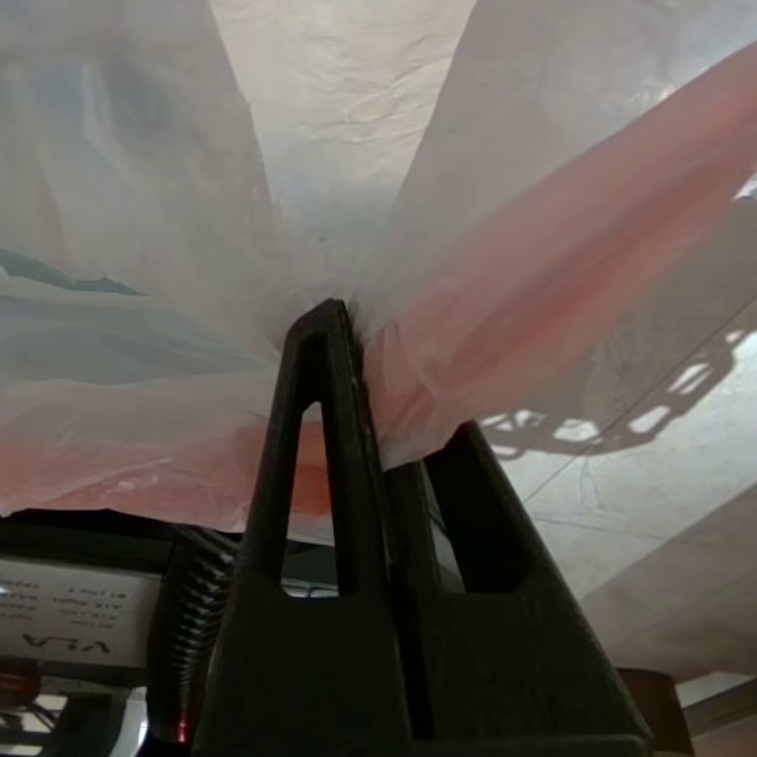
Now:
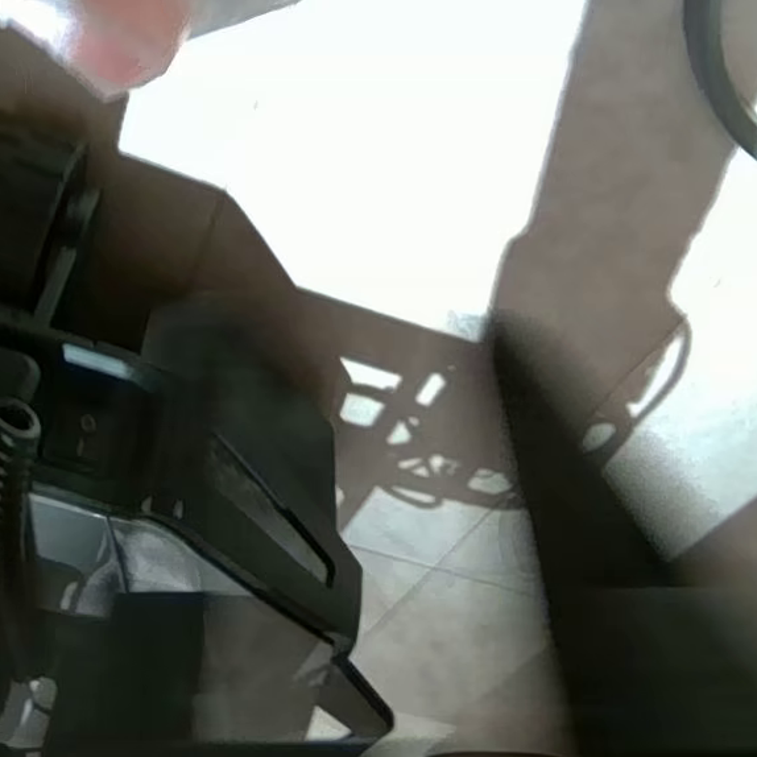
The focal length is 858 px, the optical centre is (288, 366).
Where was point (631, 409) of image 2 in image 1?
[733, 348]
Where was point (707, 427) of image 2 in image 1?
out of view
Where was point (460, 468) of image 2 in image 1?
[547, 420]
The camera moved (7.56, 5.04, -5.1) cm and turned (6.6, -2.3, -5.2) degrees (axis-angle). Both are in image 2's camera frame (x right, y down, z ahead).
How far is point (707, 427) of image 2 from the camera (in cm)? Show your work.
Match in image 1: out of view, so can't triangulate
Depth ≈ 61.0 cm
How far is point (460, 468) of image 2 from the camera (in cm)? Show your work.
Match in image 1: (547, 420)
Lens distortion: small
With the camera's turn undone = (547, 420) rotated by (-6.6, 2.3, 5.2) degrees = (579, 547)
Shift in x = 579 - 460 = 119 px
Pixels from centre = 579 - 288 = 291 px
Depth = (focal length × move right - pixels from centre × move ahead) / shift = (858 × 7.56 - 291 × (-5.1)) / 119 = (6486.48 - (-1484.1)) / 119 = 7970.58 / 119 = 67.0 cm
